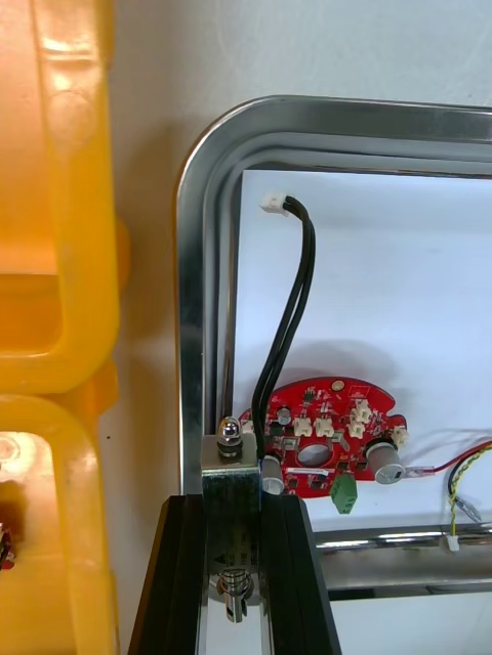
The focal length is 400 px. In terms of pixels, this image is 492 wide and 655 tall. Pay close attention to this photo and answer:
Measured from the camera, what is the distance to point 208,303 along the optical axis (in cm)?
16.3

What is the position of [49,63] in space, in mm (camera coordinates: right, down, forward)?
(-44, -60, 94)

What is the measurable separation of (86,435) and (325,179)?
0.14m

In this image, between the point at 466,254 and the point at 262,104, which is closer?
the point at 262,104

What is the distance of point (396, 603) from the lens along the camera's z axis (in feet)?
0.94

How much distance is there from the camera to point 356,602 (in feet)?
0.92

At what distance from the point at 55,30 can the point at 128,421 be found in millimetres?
170

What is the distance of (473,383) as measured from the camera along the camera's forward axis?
0.712 feet

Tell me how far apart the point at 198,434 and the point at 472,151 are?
0.522 ft

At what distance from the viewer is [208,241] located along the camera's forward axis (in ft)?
0.50

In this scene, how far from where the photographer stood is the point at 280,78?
6.20 inches

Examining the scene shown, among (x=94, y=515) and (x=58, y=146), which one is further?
(x=94, y=515)

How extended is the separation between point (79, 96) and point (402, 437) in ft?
0.66

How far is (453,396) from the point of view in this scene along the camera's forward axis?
219 millimetres

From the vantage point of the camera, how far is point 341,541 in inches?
9.68

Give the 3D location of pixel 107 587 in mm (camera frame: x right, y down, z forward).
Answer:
(-52, 109, 160)

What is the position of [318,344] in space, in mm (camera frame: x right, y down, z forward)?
(41, 13, 200)

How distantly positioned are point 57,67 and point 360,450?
209mm

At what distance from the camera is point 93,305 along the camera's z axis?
11.6 cm

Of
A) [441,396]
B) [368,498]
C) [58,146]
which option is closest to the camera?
[58,146]

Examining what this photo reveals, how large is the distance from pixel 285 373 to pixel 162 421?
0.07 m

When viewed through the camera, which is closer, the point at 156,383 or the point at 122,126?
the point at 122,126

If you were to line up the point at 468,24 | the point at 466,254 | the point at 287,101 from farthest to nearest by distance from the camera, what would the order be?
1. the point at 466,254
2. the point at 468,24
3. the point at 287,101
